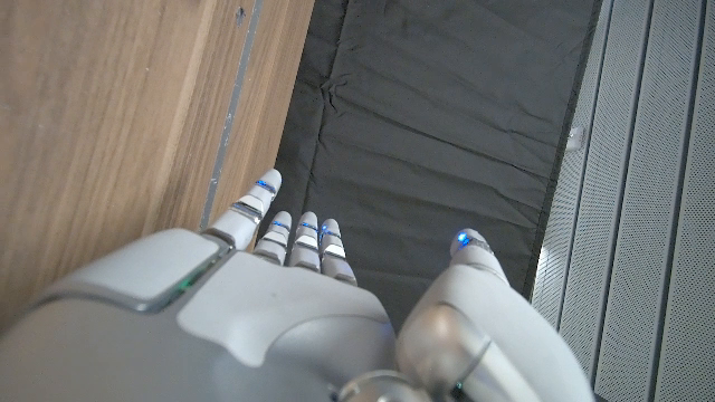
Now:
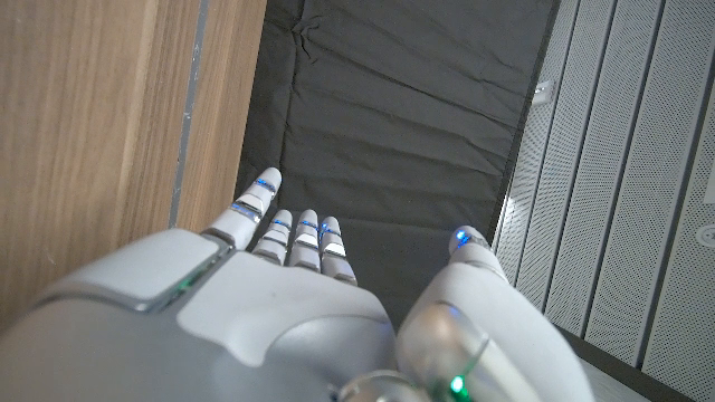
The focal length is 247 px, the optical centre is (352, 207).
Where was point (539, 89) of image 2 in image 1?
[569, 138]
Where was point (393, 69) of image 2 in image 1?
[418, 121]
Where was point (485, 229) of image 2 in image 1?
[519, 285]
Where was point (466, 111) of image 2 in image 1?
[494, 161]
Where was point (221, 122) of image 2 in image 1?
[248, 179]
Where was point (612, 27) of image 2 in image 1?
[644, 76]
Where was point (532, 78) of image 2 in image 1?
[563, 129]
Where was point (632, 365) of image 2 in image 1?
out of view
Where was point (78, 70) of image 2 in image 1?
[104, 163]
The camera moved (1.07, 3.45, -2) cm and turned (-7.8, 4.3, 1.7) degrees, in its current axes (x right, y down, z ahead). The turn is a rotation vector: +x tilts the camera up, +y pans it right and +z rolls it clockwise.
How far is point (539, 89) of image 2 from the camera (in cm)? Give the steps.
Same point in image 1: (569, 138)
Lens distortion: small, but non-square pixels can throw off triangulation
Depth ~ 153.4 cm
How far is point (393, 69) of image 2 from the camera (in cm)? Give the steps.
Same point in image 1: (418, 121)
Lens distortion: small, but non-square pixels can throw off triangulation
Depth ~ 68.2 cm
